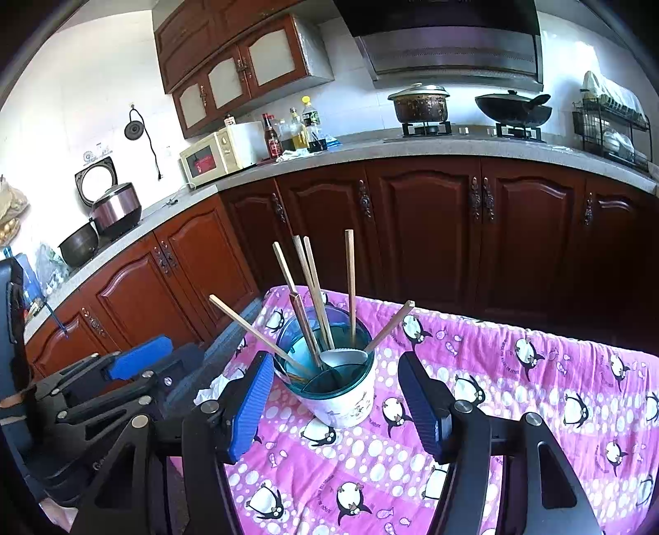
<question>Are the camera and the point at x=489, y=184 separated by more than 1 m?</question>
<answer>No</answer>
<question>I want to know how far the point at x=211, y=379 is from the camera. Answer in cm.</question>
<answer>Around 113.2 cm.</answer>
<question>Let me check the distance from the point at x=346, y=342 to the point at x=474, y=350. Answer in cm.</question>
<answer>About 19.7 cm.</answer>
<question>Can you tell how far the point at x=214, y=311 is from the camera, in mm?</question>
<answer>Its depth is about 1247 mm.</answer>
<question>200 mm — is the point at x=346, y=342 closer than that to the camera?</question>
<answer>No</answer>
